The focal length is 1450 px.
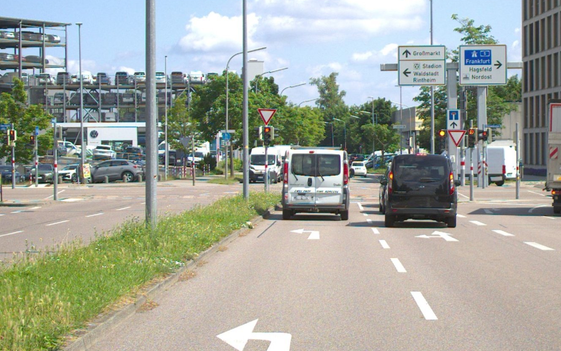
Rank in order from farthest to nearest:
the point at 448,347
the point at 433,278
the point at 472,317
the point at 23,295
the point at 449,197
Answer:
the point at 449,197 → the point at 433,278 → the point at 472,317 → the point at 23,295 → the point at 448,347

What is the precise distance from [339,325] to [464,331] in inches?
50.0

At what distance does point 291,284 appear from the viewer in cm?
1810

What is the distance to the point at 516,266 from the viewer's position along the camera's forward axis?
2147 centimetres

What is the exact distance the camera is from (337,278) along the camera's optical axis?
61.9 ft

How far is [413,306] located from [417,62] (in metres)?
48.2

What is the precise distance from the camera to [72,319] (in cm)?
1216

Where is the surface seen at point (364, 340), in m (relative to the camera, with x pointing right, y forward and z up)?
(0.74, 12.77, -1.45)

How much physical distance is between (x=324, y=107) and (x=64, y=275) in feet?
154

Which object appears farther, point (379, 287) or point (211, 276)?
point (211, 276)

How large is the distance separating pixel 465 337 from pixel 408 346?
0.91 meters

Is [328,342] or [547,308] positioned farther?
[547,308]

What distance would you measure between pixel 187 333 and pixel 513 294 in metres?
5.24

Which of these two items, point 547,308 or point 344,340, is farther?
point 547,308

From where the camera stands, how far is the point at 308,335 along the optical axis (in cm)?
1307

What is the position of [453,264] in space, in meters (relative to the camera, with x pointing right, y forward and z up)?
(2.60, 21.74, -1.34)

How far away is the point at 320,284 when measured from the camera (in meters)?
18.1

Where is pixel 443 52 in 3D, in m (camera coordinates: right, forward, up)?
(7.11, 63.01, 5.31)

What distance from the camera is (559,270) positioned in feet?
67.9

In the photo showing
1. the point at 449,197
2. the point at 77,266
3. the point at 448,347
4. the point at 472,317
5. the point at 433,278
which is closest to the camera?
the point at 448,347

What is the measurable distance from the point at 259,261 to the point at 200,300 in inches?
233

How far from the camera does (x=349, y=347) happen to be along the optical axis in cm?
1216

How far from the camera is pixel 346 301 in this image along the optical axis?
1617cm
